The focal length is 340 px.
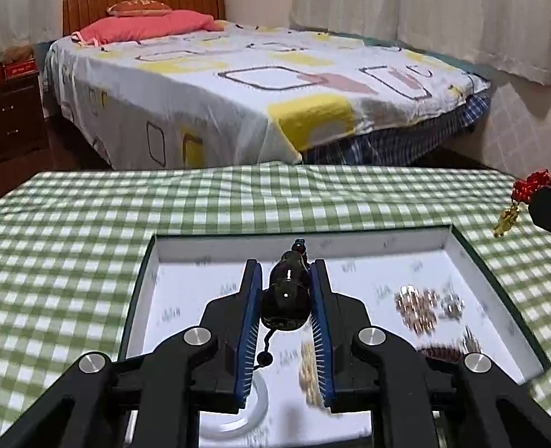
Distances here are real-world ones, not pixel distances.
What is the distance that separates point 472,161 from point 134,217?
1.772 metres

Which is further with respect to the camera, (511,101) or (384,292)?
(511,101)

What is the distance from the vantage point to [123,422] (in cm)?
6.9

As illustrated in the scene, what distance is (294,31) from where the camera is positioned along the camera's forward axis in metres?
2.003

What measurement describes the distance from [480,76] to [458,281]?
1.560 m

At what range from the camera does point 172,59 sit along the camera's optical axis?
3.193 feet

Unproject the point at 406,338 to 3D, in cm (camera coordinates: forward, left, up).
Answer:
(27.7, -11.4, -10.3)

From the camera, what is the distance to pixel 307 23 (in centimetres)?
192.0

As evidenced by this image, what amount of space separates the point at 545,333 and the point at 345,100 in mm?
563

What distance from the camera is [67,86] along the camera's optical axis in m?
1.407

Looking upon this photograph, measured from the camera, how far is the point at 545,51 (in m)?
1.045

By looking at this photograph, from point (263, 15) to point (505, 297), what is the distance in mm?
2575

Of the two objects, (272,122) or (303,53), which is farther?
(303,53)

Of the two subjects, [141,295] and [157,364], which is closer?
[157,364]

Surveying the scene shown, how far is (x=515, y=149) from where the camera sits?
4.677 ft

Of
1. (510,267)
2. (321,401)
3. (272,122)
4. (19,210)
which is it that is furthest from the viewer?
(272,122)

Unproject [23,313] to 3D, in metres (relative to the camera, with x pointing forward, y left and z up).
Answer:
(0.265, 0.247, -0.095)

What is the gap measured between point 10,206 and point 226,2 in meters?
2.709

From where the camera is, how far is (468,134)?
62.35 inches

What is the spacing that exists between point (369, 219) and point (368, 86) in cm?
58.3

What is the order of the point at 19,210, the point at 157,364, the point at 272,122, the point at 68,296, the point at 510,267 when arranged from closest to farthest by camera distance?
the point at 157,364 < the point at 68,296 < the point at 510,267 < the point at 19,210 < the point at 272,122

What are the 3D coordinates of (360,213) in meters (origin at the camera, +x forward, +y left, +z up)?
(0.417, -0.105, 0.012)

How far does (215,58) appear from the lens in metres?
0.975
